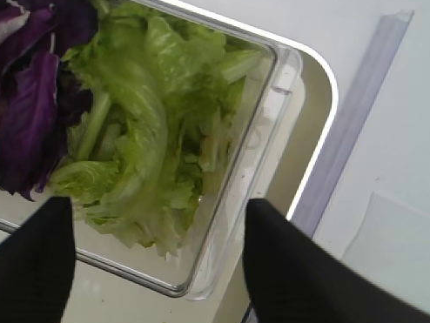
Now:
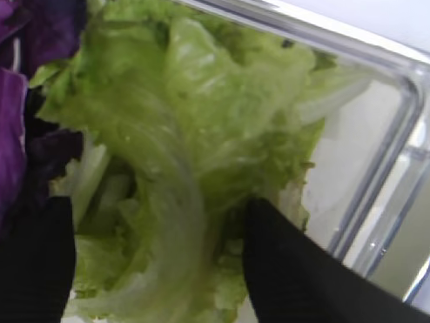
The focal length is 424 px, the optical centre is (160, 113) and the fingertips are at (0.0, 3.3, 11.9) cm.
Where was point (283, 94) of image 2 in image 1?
[208, 55]
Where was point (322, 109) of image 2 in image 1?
[236, 73]
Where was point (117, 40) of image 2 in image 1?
[118, 27]
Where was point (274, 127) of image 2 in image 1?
[203, 71]
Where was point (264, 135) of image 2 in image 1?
[197, 74]
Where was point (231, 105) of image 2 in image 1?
[179, 58]
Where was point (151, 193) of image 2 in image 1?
[136, 130]
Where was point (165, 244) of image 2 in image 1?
[144, 163]
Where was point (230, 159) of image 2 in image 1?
[180, 87]
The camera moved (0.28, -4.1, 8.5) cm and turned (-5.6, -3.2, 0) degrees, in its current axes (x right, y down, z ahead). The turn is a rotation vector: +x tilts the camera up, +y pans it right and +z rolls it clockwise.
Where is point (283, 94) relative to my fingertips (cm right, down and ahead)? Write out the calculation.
Same point in image 1: (208, 55)
Lens distortion: small
Corrected for the turn = (208, 55) rotated by (5.6, 3.2, 0) degrees = (233, 11)
Shift in y = 11 - 94 = -83 px
Pixels from centre = 11 - 113 = -102 px
Depth = (focal length * move down - pixels from centre * move ahead) / shift = (424 * (-4.1) - (-102) * 8.5) / (-83) = (-1738.4 - (-867)) / (-83) = -871.4 / (-83) = 10.5 cm
Right of the camera = (x - centre x) * depth / focal length = (283 - 160) * 10.5 / 424 = 3.0 cm
Down from the camera = (y - centre y) * depth / focal length = (94 - 113) * 10.5 / 424 = -0.5 cm
Offset = (right, down, depth) - fingertips = (3.0, -0.5, 10.5) - (0.0, 3.3, 11.9) = (3.0, -3.8, -1.4) cm
Between the fingers? no
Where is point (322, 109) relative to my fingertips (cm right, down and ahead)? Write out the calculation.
Same point in image 1: (236, 73)
Lens distortion: small
Corrected for the turn = (236, 73) rotated by (5.6, 3.2, 0) degrees = (262, 30)
Shift in y = 30 - 109 = -79 px
Pixels from centre = 30 - 113 = -83 px
Depth = (focal length * move down - pixels from centre * move ahead) / shift = (424 * (-4.1) - (-83) * 8.5) / (-79) = (-1738.4 - (-705.5)) / (-79) = -1032.9 / (-79) = 13.1 cm
Right of the camera = (x - centre x) * depth / focal length = (322 - 160) * 13.1 / 424 = 5.0 cm
Down from the camera = (y - centre y) * depth / focal length = (109 - 113) * 13.1 / 424 = -0.1 cm
Offset = (right, down, depth) - fingertips = (5.0, -0.1, 13.1) - (0.0, 3.3, 11.9) = (5.0, -3.4, 1.2) cm
Between the fingers? no
